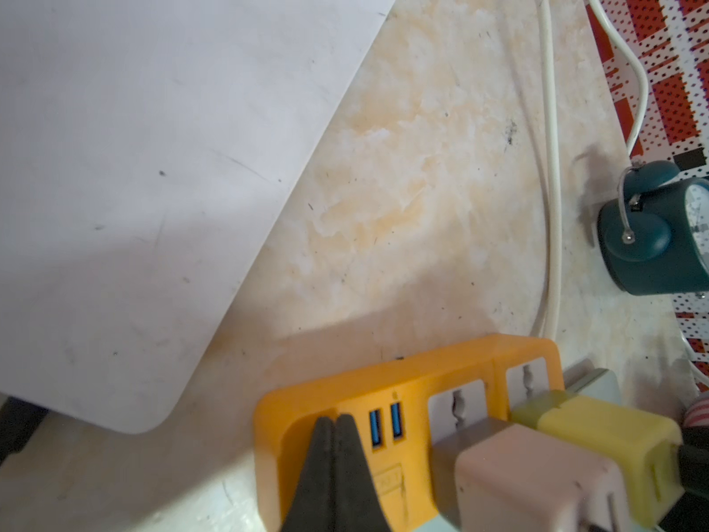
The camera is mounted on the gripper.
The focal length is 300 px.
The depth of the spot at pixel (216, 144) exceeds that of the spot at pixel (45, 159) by 2.5 cm.
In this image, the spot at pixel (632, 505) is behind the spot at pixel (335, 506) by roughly 4.3 cm.
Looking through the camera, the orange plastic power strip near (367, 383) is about 11.9 cm away.
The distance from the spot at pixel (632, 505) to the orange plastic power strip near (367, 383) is 9.3 cm.
